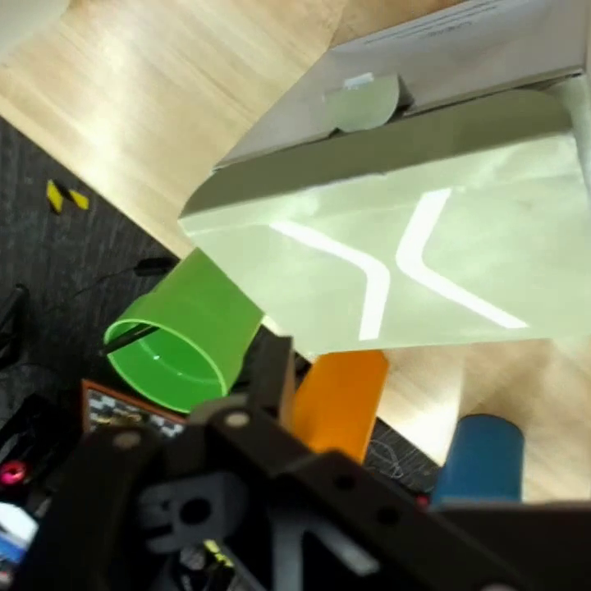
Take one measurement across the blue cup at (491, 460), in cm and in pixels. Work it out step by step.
Physical size ~ 6.6 cm
Opposite edges: (446, 460), (523, 460)
Apparent size = 523 - 446 = 77 px
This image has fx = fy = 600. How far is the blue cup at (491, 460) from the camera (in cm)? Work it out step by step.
Distance from the camera = focal length * physical size / apparent size = 600 * 6.6 / 77 = 51.4 cm
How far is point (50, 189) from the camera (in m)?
1.970
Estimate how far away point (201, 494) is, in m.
0.110
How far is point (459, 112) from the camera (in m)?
0.203
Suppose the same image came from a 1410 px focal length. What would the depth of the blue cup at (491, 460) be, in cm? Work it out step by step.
Distance from the camera = focal length * physical size / apparent size = 1410 * 6.6 / 77 = 120.9 cm
